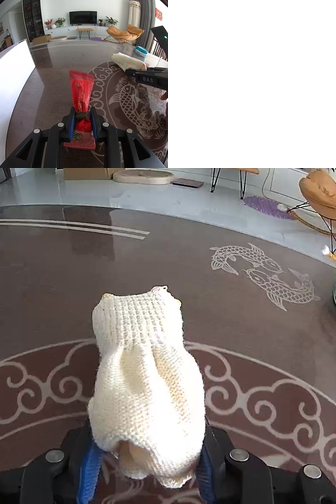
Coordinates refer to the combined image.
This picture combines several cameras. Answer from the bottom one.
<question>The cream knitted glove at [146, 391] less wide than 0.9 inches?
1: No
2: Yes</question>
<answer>1: No</answer>
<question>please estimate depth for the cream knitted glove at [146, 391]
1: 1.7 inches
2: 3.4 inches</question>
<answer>2: 3.4 inches</answer>
